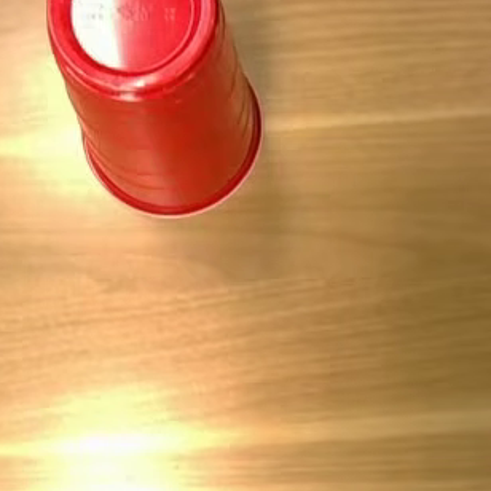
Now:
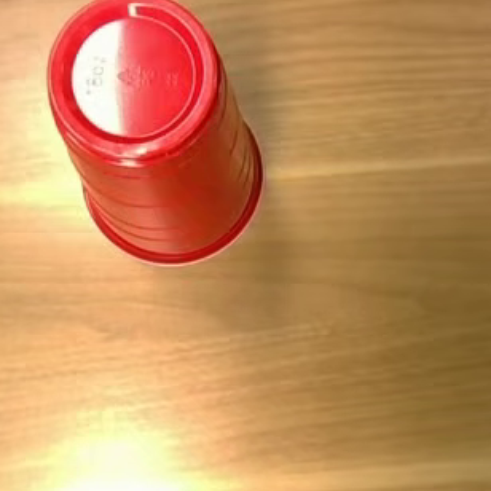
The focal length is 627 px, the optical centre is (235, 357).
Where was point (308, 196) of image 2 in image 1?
[306, 149]
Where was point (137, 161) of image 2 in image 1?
[135, 95]
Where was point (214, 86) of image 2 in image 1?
[212, 20]
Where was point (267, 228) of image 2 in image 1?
[265, 180]
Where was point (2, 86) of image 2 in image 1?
[2, 40]
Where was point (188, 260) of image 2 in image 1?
[187, 212]
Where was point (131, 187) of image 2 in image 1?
[129, 125]
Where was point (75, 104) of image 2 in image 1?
[74, 36]
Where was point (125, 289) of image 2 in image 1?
[124, 241]
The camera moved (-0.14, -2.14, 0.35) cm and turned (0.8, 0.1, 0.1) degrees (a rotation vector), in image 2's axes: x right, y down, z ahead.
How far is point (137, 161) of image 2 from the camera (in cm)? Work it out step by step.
Same point in image 1: (135, 95)
Lens distortion: small
Corrected for the turn = (135, 95) rotated by (-0.8, -0.1, -0.1) degrees = (134, 105)
Shift in y = 105 − 161 = -56 px
Pixels from centre = 105 − 357 = -252 px
Depth = (focal length × move down − pixels from centre × move ahead) ÷ shift = (627 × (-2.14) − (-252) × 0.35) ÷ (-56) = (-1341.78 − (-88.2)) ÷ (-56) = -1253.58 ÷ (-56) = 22.4 cm
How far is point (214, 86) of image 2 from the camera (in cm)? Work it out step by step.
Same point in image 1: (212, 20)
Lens distortion: small
Corrected for the turn = (212, 20) rotated by (-0.8, -0.1, -0.1) degrees = (211, 31)
Shift in y = 31 − 86 = -55 px
Pixels from centre = 31 − 357 = -326 px
Depth = (focal length × move down − pixels from centre × move ahead) ÷ shift = (627 × (-2.14) − (-326) × 0.35) ÷ (-55) = (-1341.78 − (-114.1)) ÷ (-55) = -1227.68 ÷ (-55) = 22.3 cm
